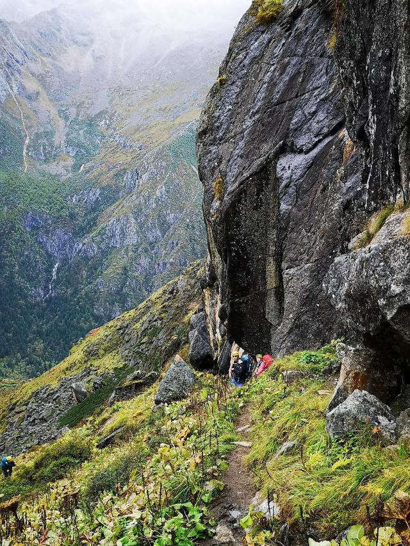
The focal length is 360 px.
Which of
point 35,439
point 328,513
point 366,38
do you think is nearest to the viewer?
point 328,513

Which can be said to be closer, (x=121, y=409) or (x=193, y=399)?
(x=193, y=399)

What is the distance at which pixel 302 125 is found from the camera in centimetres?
1509

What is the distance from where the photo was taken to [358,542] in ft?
10.8

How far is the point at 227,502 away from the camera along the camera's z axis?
5.45 meters

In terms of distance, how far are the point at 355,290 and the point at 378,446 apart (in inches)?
107

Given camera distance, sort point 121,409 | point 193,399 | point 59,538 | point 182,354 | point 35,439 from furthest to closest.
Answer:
point 35,439 > point 182,354 > point 121,409 > point 193,399 > point 59,538

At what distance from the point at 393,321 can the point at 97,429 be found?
2830 centimetres

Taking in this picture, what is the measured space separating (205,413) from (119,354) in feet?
215

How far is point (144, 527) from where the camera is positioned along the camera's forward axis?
15.6 feet

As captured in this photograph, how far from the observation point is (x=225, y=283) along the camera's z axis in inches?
722

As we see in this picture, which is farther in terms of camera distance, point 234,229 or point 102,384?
point 102,384

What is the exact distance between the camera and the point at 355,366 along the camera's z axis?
6426 millimetres

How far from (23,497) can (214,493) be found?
1543 centimetres

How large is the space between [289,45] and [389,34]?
11.0m

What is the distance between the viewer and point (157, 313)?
68.9m

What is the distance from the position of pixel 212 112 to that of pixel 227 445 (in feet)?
53.6

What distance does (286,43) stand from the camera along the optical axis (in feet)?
52.5

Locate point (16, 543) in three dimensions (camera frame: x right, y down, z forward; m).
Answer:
(-2.72, 3.92, 5.20)

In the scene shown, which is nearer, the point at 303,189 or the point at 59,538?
the point at 59,538

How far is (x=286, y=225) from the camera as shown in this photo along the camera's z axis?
1525cm

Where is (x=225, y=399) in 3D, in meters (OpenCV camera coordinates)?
(0.61, 3.71, 10.56)

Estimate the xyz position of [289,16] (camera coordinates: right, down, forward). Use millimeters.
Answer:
(3813, -11539, 16125)
